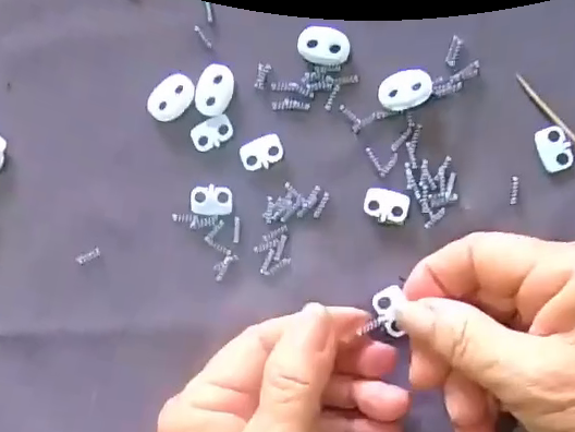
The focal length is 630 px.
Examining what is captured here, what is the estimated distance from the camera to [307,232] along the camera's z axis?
0.273 meters

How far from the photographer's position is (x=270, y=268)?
27.4cm

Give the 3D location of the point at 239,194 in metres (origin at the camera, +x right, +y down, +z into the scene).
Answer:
(-0.021, -0.009, 0.278)

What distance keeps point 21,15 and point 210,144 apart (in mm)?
108

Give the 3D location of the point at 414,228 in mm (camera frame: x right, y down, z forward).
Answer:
(54, 5, 266)

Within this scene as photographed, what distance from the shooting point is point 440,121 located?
0.267m

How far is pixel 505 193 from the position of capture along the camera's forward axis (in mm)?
262

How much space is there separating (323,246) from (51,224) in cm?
12.5

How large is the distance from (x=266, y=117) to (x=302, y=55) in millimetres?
31

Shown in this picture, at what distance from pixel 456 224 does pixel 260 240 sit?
84 millimetres

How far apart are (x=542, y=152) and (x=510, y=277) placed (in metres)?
0.072

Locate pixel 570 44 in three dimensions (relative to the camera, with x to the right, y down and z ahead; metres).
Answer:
(0.119, -0.072, 0.260)

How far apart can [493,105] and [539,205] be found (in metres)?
0.046

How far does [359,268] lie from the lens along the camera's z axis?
269mm

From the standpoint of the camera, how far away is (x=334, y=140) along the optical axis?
273 mm

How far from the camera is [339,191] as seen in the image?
0.272 metres

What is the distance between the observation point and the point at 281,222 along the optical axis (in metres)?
0.275

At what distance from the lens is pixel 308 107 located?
275 millimetres
